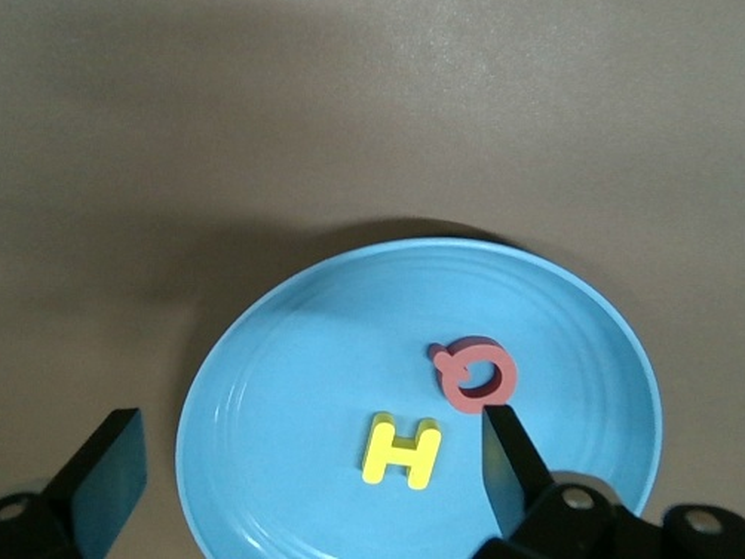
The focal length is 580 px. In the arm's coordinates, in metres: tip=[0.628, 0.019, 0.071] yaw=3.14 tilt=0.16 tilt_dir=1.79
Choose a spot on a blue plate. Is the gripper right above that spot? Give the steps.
Blue plate: pixel (327, 352)
Spot straight below the gripper: (316, 310)
Offset right in the image ≈ 0.003 m
Offset up in the image ≈ -0.020 m
Image right, in the arm's axes = (cos(yaw), sin(yaw)) = (cos(3.14), sin(3.14)) = (-1.000, 0.002)
Image up, in the arm's axes = (-sin(yaw), cos(yaw)) = (-0.002, -1.000)
Move = offset right × image right + offset up × image up = 0.003 × (-1.000, 0.002) + (-0.020) × (-0.002, -1.000) = (-0.003, 0.020) m
New position = tip + move = (0.628, 0.019) + (-0.003, 0.020) = (0.625, 0.039) m
Length of the move = √((-0.003)² + 0.020²) = 0.02022 m
Lined up (within 0.02 m)? 0.02022 ≥ 0.02, so no
